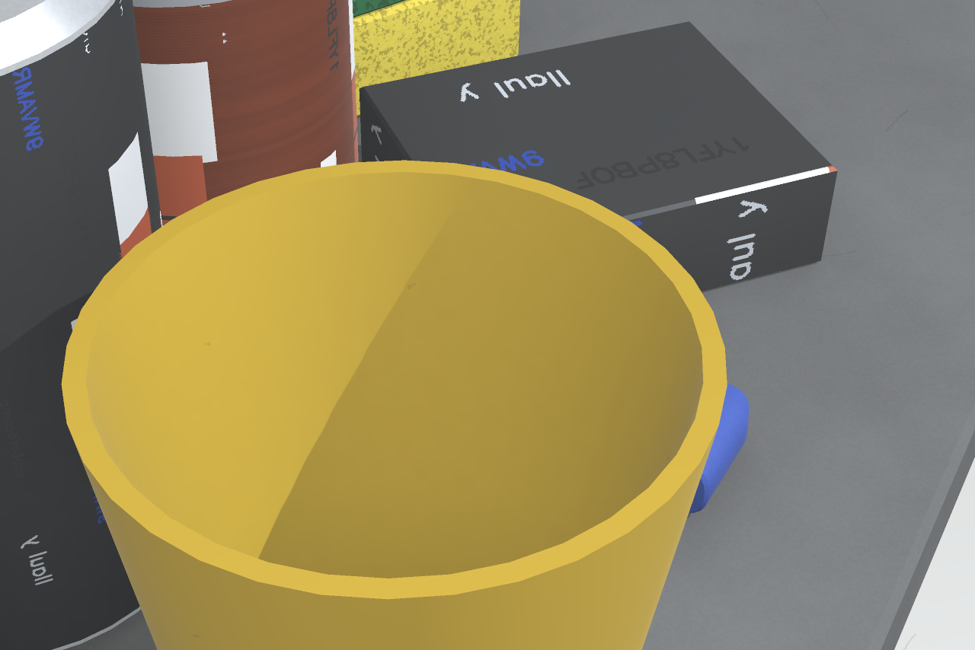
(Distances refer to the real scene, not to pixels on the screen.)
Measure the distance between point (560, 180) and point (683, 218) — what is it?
28 millimetres

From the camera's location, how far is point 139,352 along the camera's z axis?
23.0cm

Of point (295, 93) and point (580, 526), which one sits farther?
point (295, 93)

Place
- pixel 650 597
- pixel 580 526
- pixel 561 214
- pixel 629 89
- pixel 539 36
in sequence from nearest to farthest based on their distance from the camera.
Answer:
pixel 650 597 < pixel 561 214 < pixel 580 526 < pixel 629 89 < pixel 539 36

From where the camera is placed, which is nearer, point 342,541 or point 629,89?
point 342,541

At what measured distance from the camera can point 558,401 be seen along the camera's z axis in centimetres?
25.6

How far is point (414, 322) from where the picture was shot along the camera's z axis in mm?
259

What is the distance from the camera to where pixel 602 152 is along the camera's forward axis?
37.0cm

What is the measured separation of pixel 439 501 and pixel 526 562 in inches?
3.57

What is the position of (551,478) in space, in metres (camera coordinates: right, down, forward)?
(0.010, 0.024, 0.264)

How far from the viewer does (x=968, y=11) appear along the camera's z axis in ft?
1.561

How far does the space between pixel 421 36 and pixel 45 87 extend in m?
0.206

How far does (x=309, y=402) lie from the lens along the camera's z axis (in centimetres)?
26.2

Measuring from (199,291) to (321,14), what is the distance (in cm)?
9.9

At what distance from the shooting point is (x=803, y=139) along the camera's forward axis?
14.79 inches

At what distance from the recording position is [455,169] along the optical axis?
246 millimetres

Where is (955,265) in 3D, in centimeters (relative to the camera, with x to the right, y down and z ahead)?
(10.8, -1.4, 38.5)

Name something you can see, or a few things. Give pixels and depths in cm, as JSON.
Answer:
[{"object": "box", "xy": [628, 144], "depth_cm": 37.3}]
